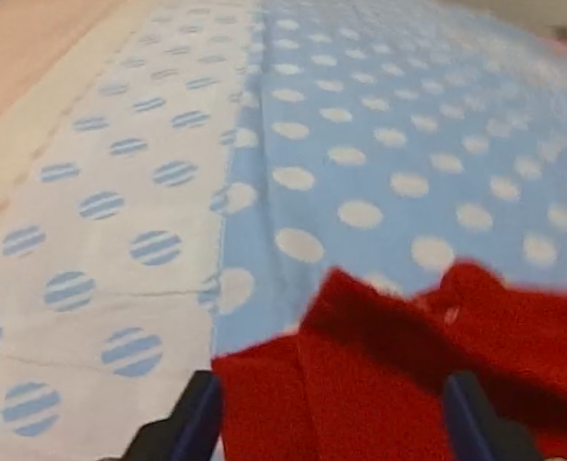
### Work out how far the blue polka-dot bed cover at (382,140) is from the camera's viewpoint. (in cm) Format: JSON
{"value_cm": 39.8}

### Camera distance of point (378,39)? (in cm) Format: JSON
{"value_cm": 65.6}

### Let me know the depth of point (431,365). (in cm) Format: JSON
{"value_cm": 18.8}

